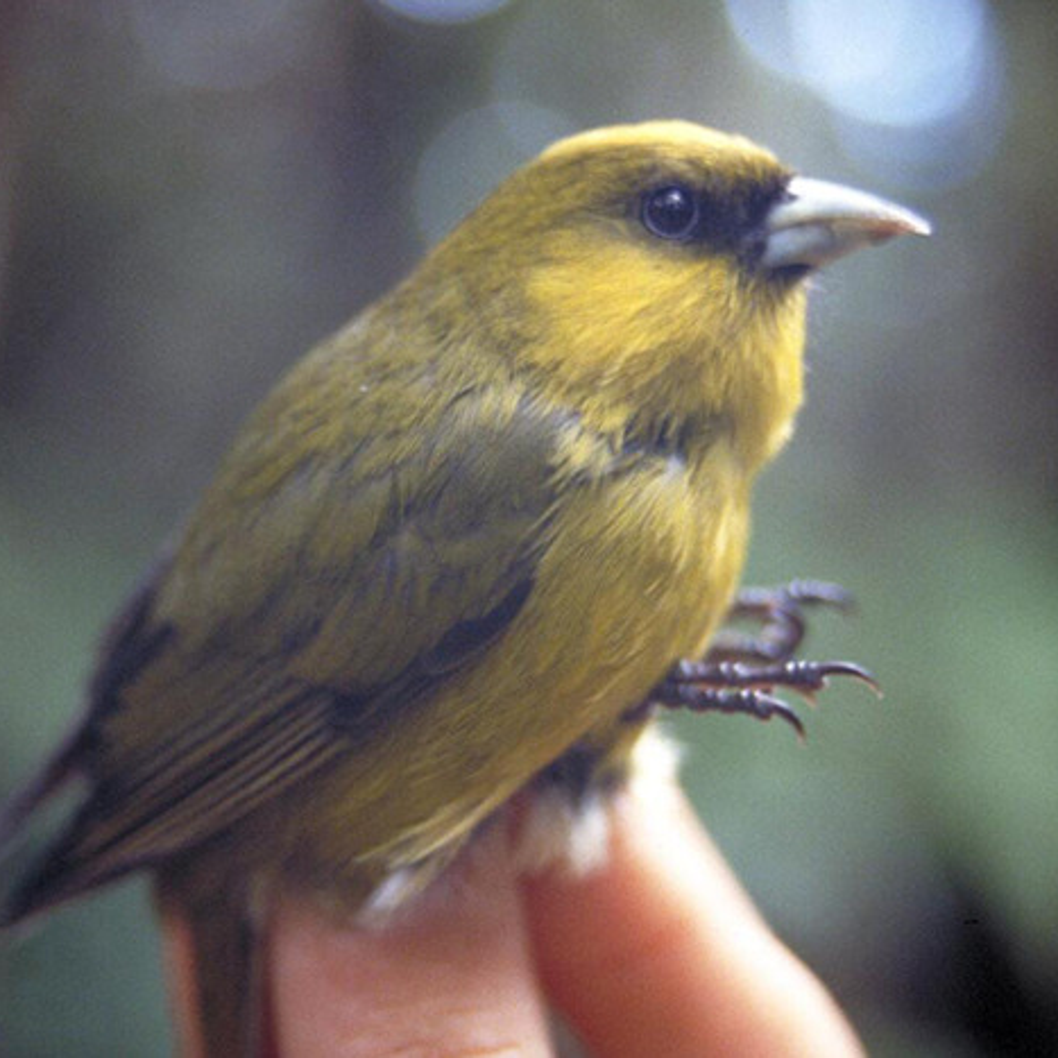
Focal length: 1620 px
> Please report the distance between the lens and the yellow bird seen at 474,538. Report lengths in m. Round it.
The yellow bird seen at 474,538 sits about 0.12 m away.
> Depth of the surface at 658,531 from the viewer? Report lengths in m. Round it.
0.12 m.
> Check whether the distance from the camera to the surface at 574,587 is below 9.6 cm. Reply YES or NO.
NO
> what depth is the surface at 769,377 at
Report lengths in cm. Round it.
13 cm from the camera.
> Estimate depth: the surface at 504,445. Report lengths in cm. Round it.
Looks like 12 cm.
